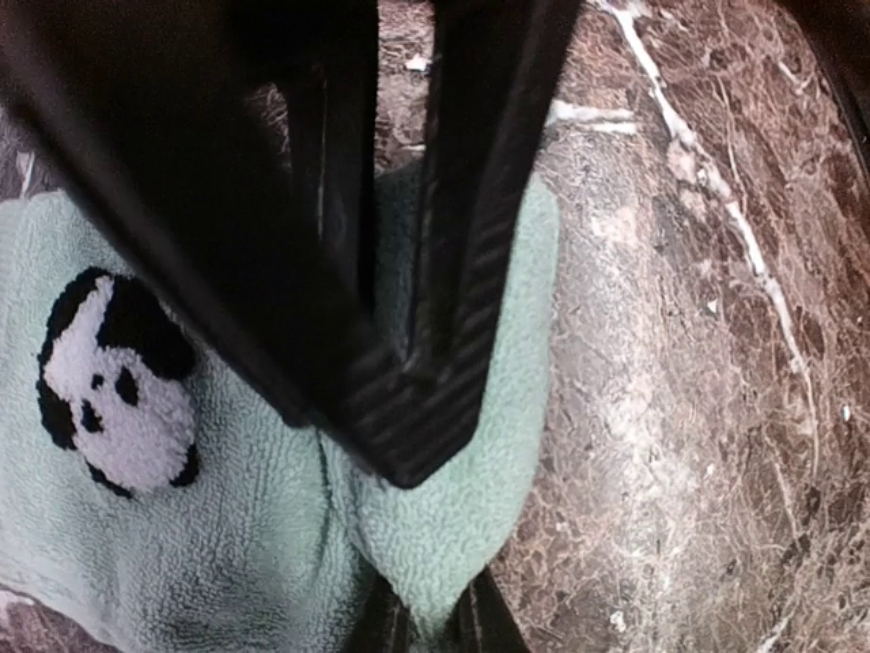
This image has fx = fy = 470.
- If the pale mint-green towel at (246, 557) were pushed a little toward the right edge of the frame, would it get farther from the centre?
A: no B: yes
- A
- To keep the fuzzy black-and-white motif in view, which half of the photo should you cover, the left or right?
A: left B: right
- B
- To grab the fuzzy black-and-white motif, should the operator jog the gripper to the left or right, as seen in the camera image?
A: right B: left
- B
